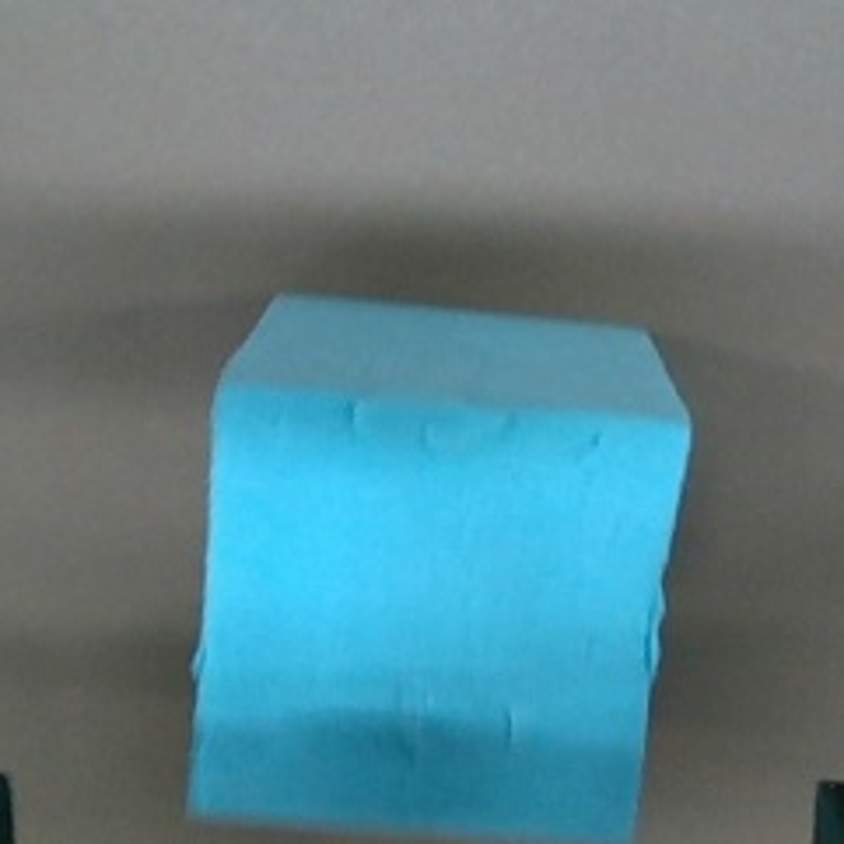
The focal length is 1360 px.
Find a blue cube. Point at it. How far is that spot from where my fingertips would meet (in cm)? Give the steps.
Where the fingertips would meet: at (419, 812), depth: about 16.4 cm
Blue cube: at (443, 485), depth: about 17.2 cm
Forward = object depth - fingertip depth = 17.2 - 16.4 = 0.8 cm
Right of the fingertips: about 0.3 cm
Down from the fingertips: about -3.9 cm
Total distance = sqrt(forward^2 + right^2 + down^2) = sqrt(0.8^2 + 0.3^2 + (-3.9)^2) = 4.0 cm
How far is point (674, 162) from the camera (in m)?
0.223
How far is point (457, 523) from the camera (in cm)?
17.3
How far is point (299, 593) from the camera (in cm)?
17.3
